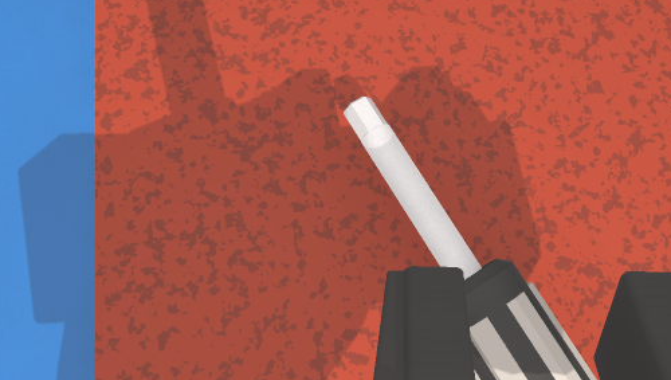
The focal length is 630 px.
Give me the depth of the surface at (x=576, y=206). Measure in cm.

18.5 cm

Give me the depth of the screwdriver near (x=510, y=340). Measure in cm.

15.0 cm

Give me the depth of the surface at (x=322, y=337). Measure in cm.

17.3 cm

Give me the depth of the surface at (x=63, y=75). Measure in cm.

18.9 cm

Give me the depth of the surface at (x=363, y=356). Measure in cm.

17.2 cm

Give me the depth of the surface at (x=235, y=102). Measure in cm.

18.8 cm

